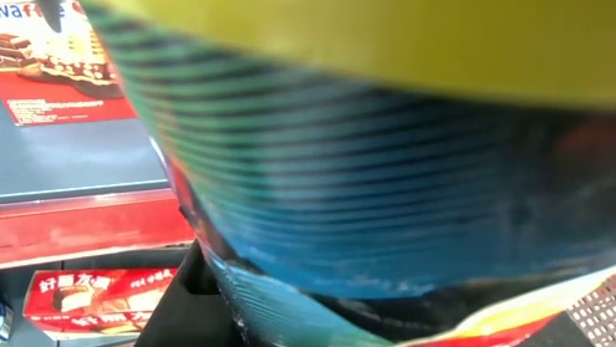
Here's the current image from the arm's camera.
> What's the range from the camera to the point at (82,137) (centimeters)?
28.5
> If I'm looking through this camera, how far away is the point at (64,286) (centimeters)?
50.7
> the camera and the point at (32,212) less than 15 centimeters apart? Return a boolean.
False
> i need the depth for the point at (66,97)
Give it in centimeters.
27.1
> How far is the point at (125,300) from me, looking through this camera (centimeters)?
51.0
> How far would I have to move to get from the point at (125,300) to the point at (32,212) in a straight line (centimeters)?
29.7
